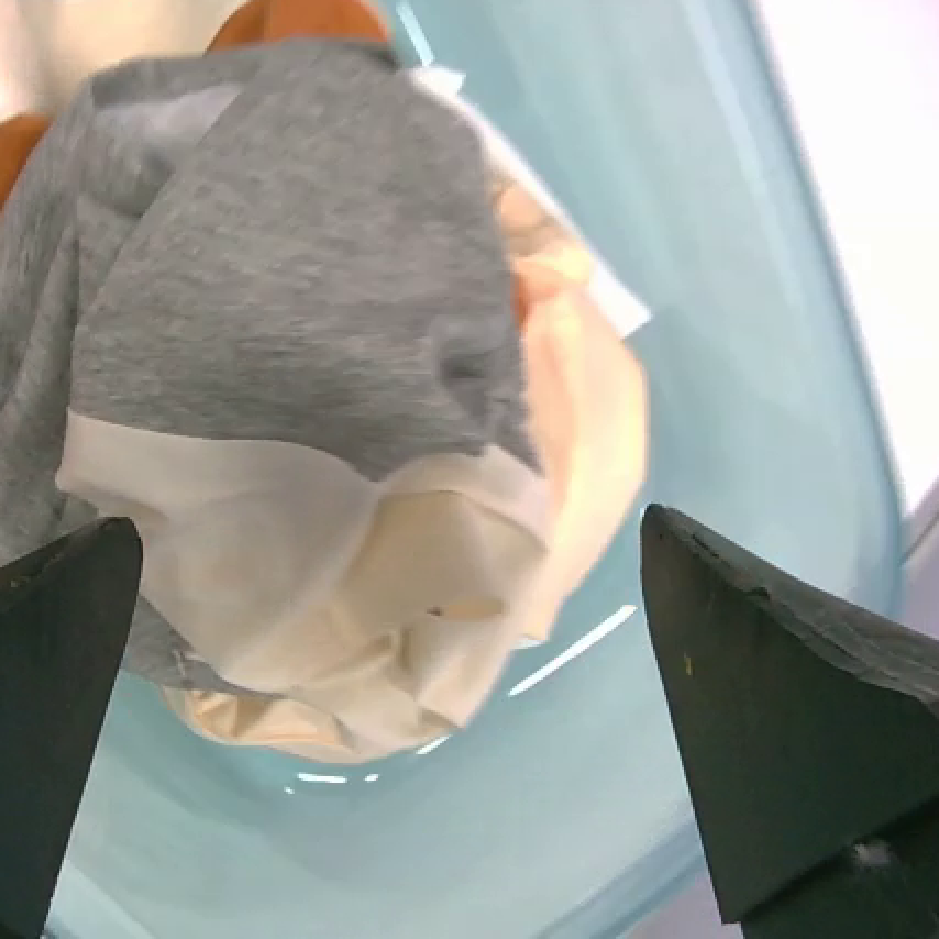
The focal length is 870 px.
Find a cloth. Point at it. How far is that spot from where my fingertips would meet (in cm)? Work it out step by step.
Where the fingertips would meet: pixel (387, 530), depth ≈ 14.9 cm
Cloth: pixel (234, 335), depth ≈ 15.6 cm
Ahead = object depth - fingertip depth = 15.6 - 14.9 = 0.7 cm
Right of the fingertips ≈ -2.8 cm
Down from the fingertips ≈ -3.4 cm
Distance = √(ahead² + right² + down²) = √(0.7² + (-2.8)² + (-3.4)²) = 4.5 cm
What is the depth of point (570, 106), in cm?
28.8
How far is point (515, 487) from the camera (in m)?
0.179
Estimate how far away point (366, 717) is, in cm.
20.1
